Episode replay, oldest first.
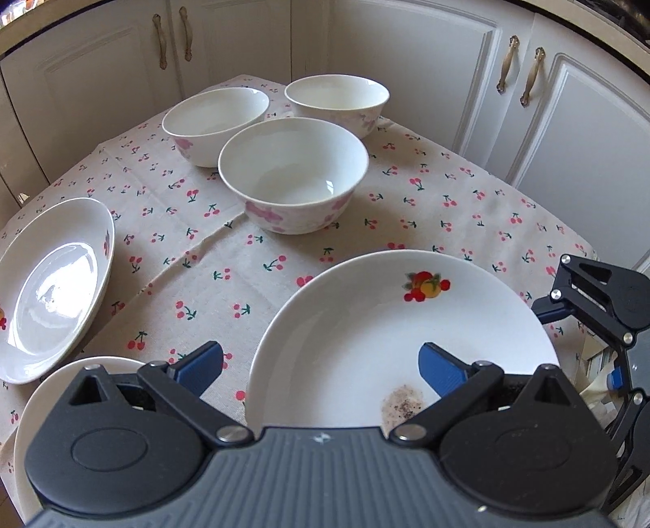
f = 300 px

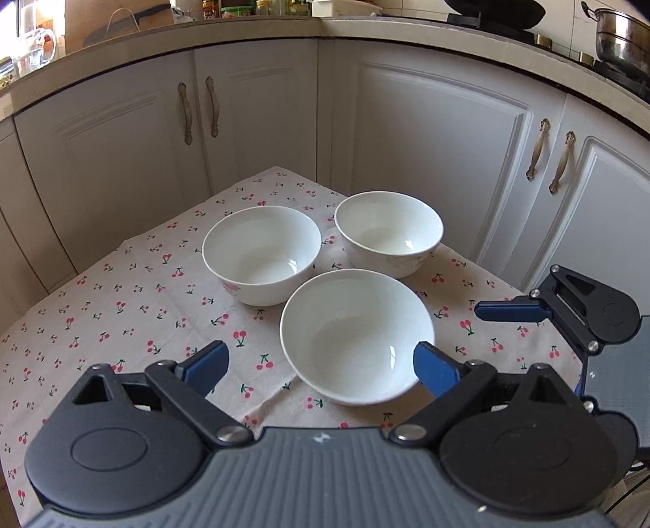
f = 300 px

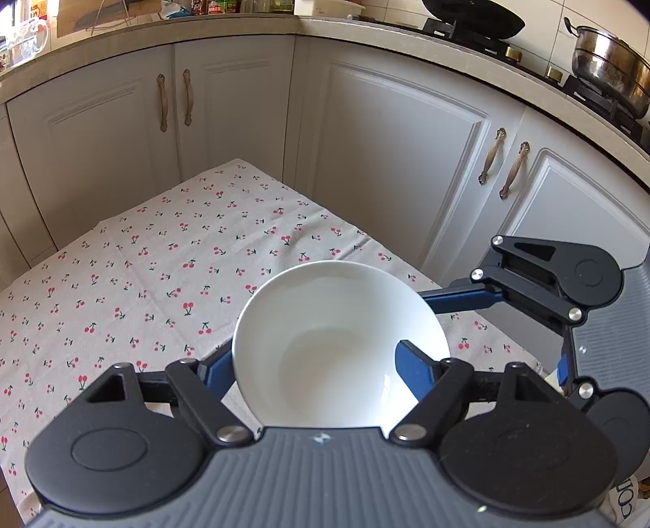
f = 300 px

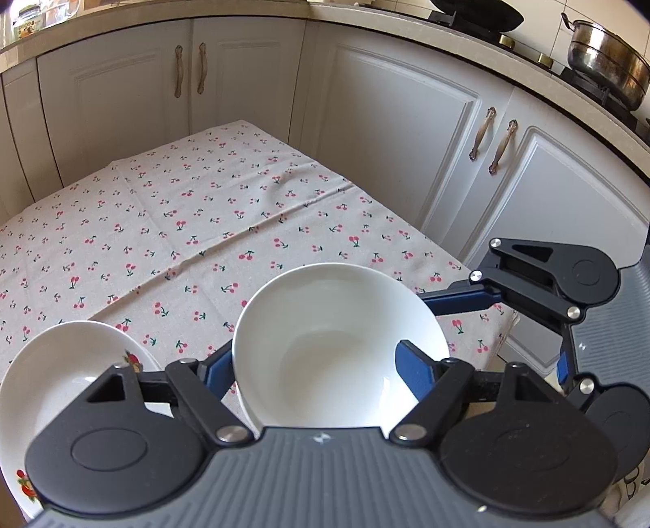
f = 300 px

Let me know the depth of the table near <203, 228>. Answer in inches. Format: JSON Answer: {"answer_in": 13.2}
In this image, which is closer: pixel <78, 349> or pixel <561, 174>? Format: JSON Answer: {"answer": "pixel <78, 349>"}
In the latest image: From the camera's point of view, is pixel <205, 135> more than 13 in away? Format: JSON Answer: {"answer": true}
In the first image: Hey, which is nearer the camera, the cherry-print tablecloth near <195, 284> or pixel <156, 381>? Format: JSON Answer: {"answer": "pixel <156, 381>"}
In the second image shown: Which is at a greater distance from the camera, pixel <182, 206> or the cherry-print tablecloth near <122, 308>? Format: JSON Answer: {"answer": "pixel <182, 206>"}
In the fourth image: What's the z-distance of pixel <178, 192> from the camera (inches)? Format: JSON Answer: {"answer_in": 14.6}
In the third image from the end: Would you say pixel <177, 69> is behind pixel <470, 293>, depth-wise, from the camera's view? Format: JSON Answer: {"answer": true}
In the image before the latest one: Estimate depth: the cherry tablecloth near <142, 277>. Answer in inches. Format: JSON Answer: {"answer_in": 12.5}
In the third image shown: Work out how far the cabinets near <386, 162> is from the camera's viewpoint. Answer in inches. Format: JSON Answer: {"answer_in": 28.9}
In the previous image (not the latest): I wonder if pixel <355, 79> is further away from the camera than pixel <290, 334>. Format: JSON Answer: {"answer": true}
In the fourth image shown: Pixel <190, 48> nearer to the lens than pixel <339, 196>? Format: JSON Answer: {"answer": false}
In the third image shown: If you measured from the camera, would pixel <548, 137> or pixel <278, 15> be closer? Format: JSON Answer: {"answer": "pixel <548, 137>"}
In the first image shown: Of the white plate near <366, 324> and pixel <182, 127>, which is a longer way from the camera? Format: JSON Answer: {"answer": "pixel <182, 127>"}
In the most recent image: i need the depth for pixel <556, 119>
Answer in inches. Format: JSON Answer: {"answer_in": 16.0}
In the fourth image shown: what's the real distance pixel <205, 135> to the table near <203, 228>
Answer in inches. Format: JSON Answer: {"answer_in": 10.2}
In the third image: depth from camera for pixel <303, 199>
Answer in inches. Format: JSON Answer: {"answer_in": 17.9}
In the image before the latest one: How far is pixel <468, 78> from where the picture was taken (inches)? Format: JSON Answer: {"answer_in": 18.6}
